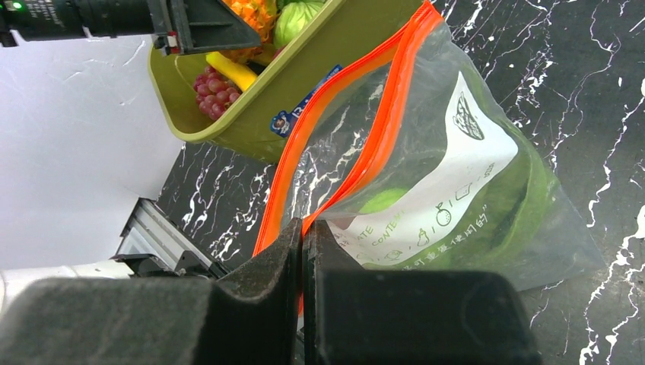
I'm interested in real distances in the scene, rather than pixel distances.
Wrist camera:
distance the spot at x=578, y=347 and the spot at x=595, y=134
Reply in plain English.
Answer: I get 20.3 cm.
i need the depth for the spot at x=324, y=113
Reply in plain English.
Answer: The spot at x=324, y=113 sits about 20.2 cm away.
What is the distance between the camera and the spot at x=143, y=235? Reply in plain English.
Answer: 68.5 cm from the camera.
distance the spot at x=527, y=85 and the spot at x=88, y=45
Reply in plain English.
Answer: The distance is about 65.4 cm.
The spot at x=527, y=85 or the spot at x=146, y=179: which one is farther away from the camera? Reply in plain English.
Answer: Farther: the spot at x=146, y=179
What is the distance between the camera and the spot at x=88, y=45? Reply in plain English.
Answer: Roughly 54.0 cm.
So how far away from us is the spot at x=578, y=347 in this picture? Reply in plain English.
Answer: Roughly 29.1 cm.
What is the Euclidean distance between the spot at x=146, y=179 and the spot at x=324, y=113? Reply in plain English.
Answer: It comes to 63.1 cm.
